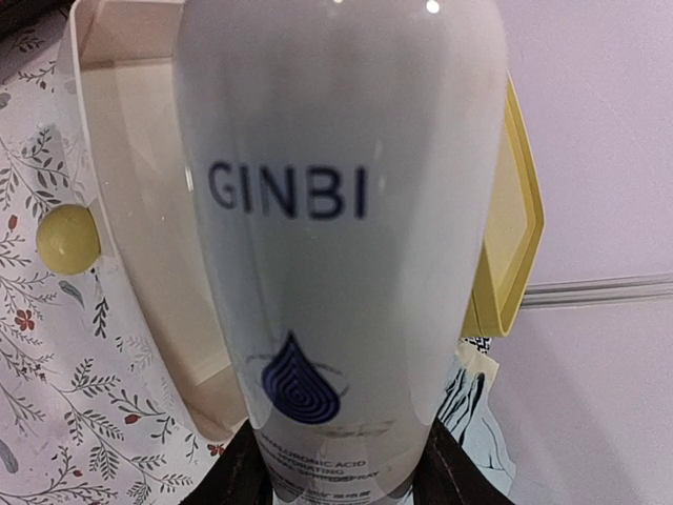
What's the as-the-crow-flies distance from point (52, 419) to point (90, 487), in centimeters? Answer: 6 cm
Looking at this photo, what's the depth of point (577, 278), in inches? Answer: 20 in
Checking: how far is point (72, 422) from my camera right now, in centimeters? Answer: 17 cm
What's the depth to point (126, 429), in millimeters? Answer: 203 mm
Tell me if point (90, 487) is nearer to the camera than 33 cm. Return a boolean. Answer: true
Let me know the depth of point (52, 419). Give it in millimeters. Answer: 164 mm
